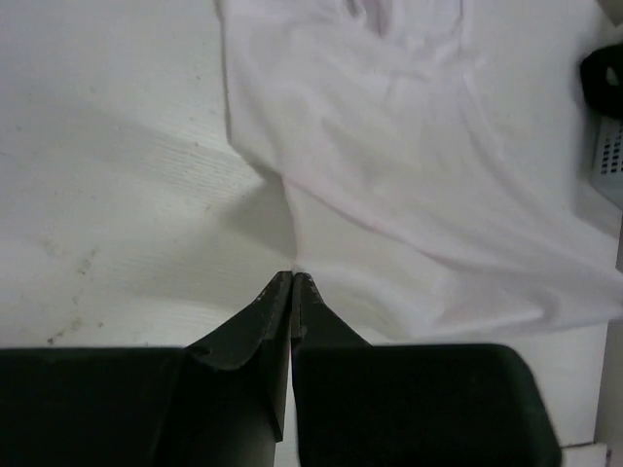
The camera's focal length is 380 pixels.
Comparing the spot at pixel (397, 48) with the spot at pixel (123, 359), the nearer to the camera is the spot at pixel (123, 359).
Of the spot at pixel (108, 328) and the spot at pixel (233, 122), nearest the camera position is the spot at pixel (108, 328).
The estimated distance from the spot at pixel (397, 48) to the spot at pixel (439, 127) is 3.6 inches.
